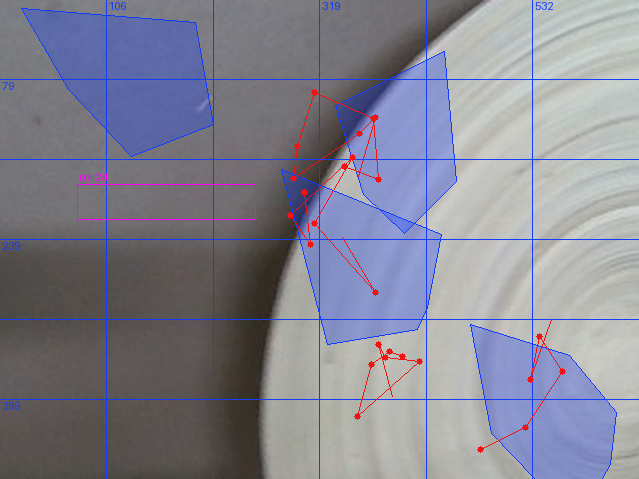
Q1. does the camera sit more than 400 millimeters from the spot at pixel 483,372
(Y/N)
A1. N

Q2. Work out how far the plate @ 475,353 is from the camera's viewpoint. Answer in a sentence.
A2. I'd estimate 284 millimeters.

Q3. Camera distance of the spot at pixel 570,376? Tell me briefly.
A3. Close to 301 millimeters.

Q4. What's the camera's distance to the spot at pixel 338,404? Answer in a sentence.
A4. It's 256 millimeters away.

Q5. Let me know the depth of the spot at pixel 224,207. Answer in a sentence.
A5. That's 260 millimeters.

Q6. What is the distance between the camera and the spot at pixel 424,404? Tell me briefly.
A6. 277 millimeters, roughly.

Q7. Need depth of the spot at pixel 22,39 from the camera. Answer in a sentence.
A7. Its depth is about 235 millimeters.

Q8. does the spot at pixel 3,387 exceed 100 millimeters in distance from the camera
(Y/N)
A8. Y

